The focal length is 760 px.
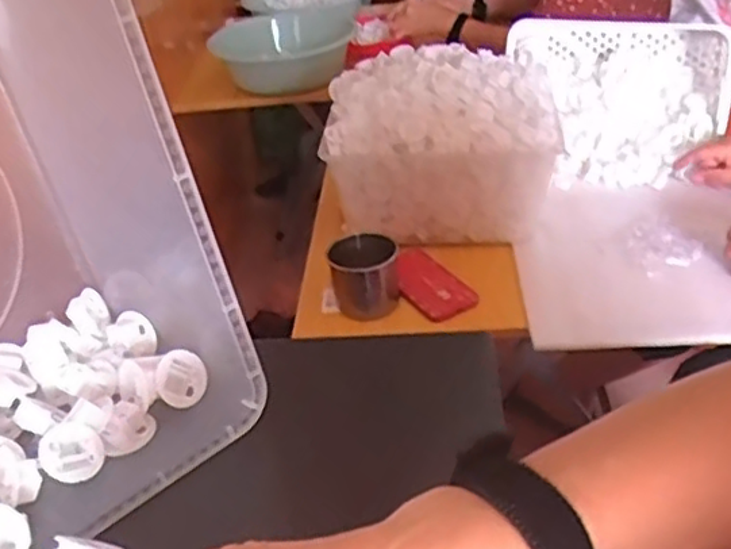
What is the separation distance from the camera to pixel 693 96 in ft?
3.61

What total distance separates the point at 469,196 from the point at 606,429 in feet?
2.31

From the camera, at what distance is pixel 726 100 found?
42.24 inches

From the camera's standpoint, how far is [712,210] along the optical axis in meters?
1.04

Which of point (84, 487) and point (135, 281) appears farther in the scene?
point (135, 281)

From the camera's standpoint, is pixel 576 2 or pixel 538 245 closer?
pixel 538 245

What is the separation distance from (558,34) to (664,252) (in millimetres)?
427

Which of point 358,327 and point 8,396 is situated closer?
point 8,396

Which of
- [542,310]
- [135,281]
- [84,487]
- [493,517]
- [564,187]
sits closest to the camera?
[493,517]

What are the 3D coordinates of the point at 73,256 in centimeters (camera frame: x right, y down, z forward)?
(-18.8, -1.2, 49.4)

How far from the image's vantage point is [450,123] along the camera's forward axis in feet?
3.04

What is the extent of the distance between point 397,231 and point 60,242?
0.56 metres

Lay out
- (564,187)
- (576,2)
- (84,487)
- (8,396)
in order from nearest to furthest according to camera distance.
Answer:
(84,487) < (8,396) < (564,187) < (576,2)

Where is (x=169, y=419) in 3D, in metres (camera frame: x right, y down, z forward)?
(-0.113, 0.084, 0.443)

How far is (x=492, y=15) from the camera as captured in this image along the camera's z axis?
180.2 cm

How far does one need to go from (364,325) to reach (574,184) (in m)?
0.41

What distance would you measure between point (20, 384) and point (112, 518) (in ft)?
0.38

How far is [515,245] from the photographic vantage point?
3.175ft

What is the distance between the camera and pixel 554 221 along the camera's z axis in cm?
100.0

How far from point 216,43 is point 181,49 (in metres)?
0.29

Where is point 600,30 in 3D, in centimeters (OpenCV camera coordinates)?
(35.6, -37.0, 115.9)

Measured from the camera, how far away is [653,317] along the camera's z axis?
33.02 inches

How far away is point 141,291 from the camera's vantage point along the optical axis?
516mm
